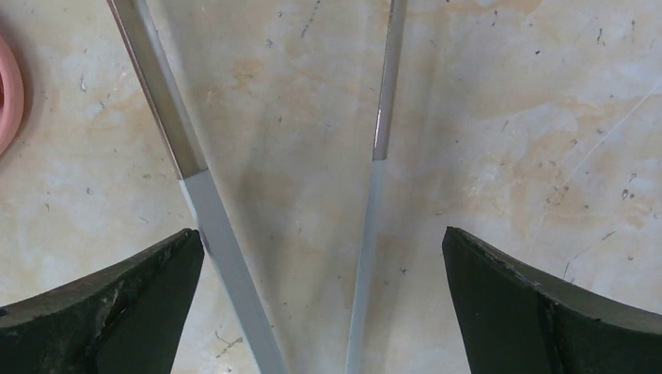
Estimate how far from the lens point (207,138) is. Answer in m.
Roughly 0.171 m

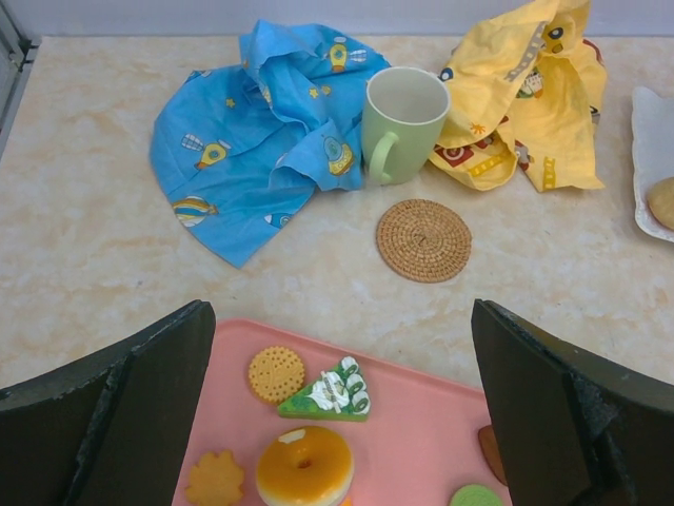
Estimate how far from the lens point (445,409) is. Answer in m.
Roughly 0.382 m

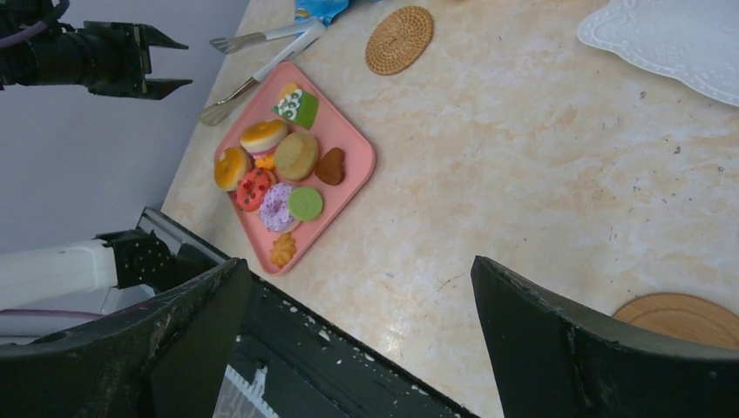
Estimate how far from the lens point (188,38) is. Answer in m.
Roughly 0.765 m

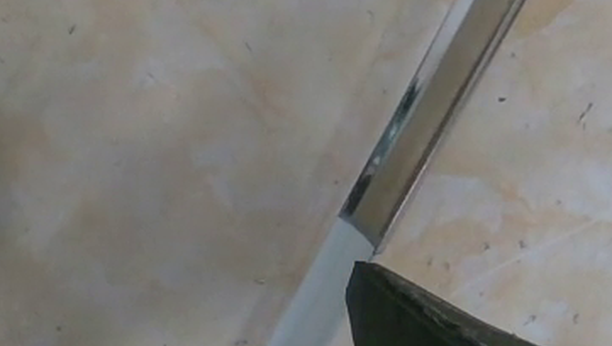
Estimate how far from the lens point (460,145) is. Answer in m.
Roughly 0.188 m

